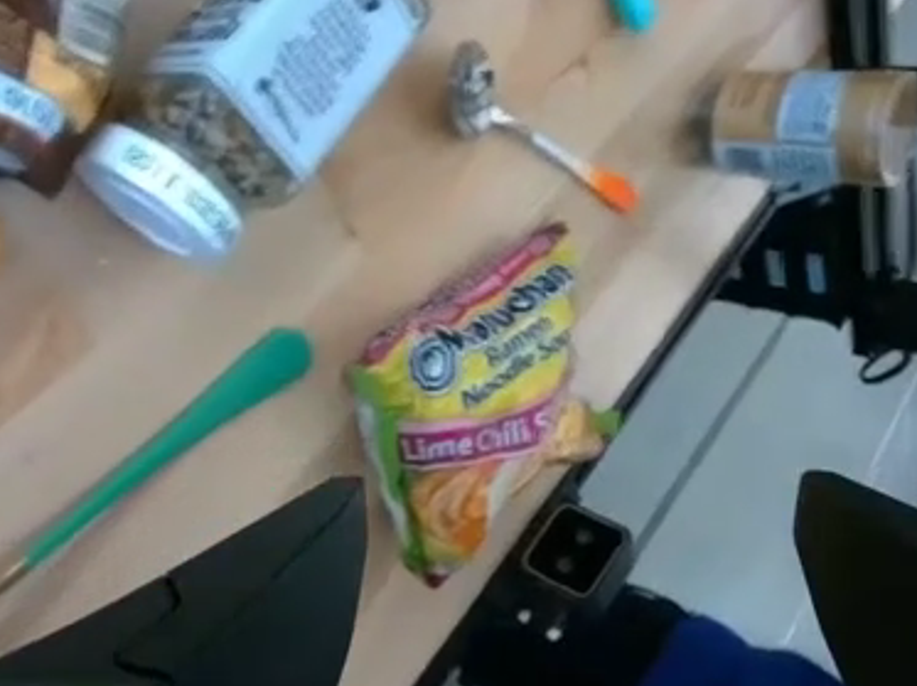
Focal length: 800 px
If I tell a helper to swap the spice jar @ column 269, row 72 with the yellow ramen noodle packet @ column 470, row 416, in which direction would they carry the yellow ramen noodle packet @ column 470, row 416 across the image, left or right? left
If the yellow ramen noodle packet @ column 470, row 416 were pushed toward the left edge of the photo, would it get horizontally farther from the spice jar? no
